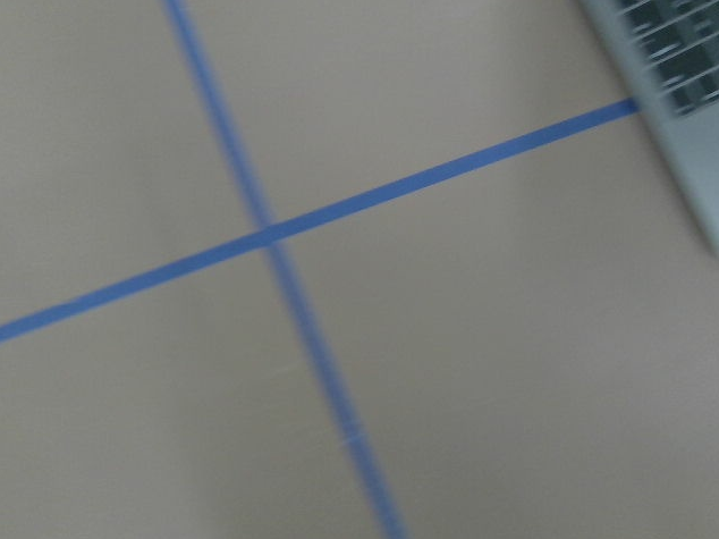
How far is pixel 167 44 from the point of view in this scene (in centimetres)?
32.0

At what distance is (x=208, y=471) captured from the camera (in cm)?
31.8

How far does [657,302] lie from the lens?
32.5cm

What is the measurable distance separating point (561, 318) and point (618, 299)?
0.122 feet

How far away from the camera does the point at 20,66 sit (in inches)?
12.50

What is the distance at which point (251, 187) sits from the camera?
0.321 m

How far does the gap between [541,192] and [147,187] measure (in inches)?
9.47

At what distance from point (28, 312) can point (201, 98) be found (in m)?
0.166

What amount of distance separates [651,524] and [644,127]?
0.246 meters

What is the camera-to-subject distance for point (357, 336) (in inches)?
12.65

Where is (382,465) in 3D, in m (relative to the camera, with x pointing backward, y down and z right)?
(-0.321, 0.120, 0.014)

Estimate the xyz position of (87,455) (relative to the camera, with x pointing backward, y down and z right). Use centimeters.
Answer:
(-31.7, 11.2, -16.4)

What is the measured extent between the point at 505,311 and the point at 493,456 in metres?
0.089

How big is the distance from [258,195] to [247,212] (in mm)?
12

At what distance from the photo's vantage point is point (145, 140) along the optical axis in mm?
319

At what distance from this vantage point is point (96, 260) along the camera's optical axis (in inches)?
12.48

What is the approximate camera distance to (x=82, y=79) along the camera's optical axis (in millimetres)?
318

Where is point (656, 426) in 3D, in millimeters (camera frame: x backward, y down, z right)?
(-324, 97, 183)
